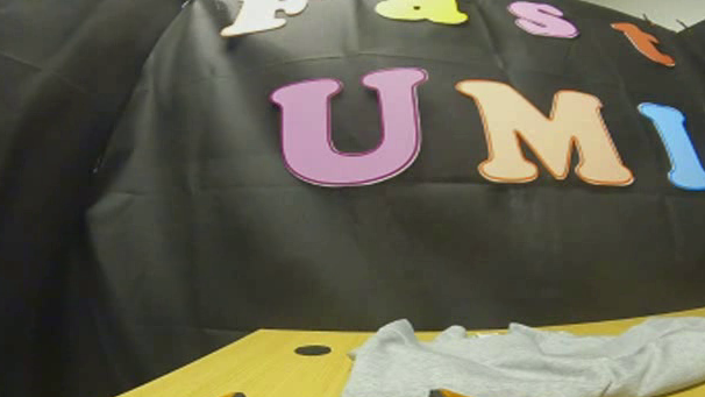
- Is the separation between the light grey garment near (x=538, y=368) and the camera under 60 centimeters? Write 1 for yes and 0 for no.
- 1
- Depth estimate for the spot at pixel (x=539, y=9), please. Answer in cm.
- 75.7 centimeters
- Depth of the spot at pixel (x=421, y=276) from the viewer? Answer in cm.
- 62.7 centimeters
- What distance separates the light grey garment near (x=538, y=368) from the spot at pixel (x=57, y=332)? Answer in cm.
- 76.8 centimeters
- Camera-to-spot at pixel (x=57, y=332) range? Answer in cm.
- 48.2 centimeters
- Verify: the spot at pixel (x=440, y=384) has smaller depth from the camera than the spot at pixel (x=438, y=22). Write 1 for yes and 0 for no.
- 1
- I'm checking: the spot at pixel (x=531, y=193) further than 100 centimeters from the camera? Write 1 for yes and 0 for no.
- 0
